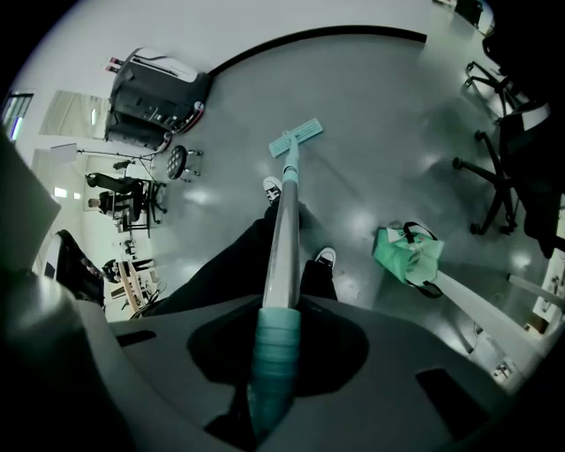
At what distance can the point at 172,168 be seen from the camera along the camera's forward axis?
3.397ft

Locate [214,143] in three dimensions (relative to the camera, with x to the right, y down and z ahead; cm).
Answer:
(-65.0, -78.7, 106.6)

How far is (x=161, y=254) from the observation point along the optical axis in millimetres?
1737

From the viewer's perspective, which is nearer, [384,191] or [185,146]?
[384,191]

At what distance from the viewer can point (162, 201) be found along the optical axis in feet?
5.225

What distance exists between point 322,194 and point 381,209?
1.068 ft

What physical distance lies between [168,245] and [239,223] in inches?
58.55

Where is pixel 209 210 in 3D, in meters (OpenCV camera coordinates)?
(-0.652, -0.141, 1.103)

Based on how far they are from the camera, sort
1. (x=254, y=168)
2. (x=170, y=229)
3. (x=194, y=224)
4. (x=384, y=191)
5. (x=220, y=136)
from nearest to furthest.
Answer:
1. (x=384, y=191)
2. (x=254, y=168)
3. (x=220, y=136)
4. (x=194, y=224)
5. (x=170, y=229)

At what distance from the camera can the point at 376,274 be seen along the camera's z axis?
0.613m

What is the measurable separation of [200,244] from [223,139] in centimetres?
100.9

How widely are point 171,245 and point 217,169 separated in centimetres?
129.7

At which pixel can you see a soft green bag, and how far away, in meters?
(405, 255), 0.402 meters

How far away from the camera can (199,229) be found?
118.2 cm

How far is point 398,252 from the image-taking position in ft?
1.438

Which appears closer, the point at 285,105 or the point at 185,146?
the point at 285,105

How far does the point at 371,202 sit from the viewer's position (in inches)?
24.19

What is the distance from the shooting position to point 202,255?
46.87 inches
